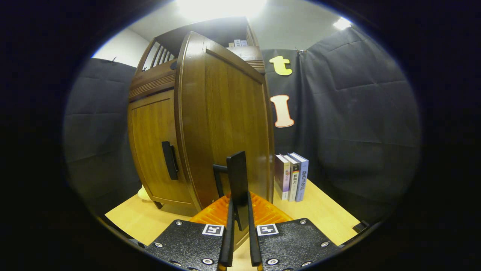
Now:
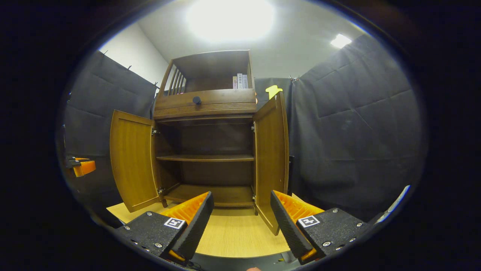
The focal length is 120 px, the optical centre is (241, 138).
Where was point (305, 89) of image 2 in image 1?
[315, 59]
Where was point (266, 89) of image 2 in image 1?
[271, 60]
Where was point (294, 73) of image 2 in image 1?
[301, 46]
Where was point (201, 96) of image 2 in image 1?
hidden
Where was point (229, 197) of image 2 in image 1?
hidden
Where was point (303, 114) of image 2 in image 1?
[316, 86]
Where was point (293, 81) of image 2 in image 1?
[300, 52]
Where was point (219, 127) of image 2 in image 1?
hidden
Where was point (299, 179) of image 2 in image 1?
[317, 163]
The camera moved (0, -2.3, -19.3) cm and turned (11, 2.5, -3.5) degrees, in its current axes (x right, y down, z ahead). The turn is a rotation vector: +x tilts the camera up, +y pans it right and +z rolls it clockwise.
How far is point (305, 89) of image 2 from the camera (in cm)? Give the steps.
Same point in image 1: (315, 59)
Lens distortion: too large to triangulate
Depth ≈ 106.9 cm
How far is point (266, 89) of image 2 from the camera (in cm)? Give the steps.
Same point in image 1: (271, 60)
Lens distortion: too large to triangulate
Depth ≈ 140.4 cm
